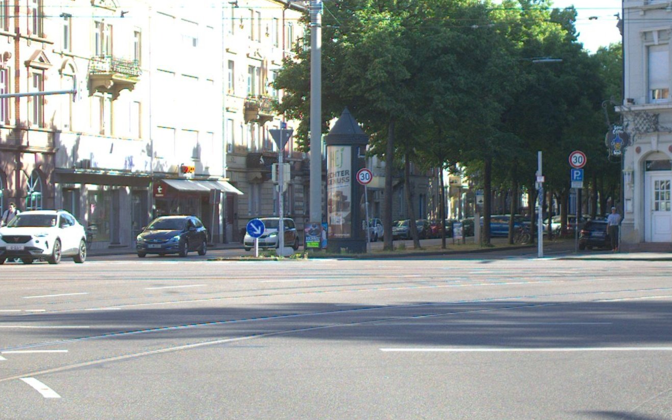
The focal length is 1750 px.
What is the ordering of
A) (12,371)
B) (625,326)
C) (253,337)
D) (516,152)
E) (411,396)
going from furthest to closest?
(516,152) → (625,326) → (253,337) → (12,371) → (411,396)

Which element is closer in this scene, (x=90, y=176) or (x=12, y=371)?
(x=12, y=371)

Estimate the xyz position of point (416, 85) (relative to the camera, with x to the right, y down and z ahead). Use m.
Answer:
(3.16, -4.86, 68.69)

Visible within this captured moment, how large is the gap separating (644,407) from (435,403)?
5.03ft

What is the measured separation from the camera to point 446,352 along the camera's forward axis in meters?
16.8

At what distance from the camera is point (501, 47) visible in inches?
2739

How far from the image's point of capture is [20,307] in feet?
77.0

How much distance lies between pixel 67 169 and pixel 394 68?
57.7 ft

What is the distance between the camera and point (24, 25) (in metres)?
72.9

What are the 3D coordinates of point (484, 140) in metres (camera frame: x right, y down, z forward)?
(6.75, -3.12, 79.58)

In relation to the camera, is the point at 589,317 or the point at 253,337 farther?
the point at 589,317

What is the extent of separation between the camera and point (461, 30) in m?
68.3

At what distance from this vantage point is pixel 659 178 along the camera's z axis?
5952 centimetres

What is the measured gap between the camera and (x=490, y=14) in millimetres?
69165

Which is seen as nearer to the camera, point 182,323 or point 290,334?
point 290,334

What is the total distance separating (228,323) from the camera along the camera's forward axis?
20.5 m

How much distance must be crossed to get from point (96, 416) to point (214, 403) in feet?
3.64

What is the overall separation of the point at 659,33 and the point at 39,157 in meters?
27.7

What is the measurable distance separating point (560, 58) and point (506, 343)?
204 ft

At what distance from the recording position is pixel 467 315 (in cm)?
2181

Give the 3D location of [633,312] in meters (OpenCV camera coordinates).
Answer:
(3.82, 1.31, 22.48)

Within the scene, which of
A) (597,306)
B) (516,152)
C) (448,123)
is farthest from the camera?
(516,152)

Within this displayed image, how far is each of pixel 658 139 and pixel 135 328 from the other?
42.0 metres
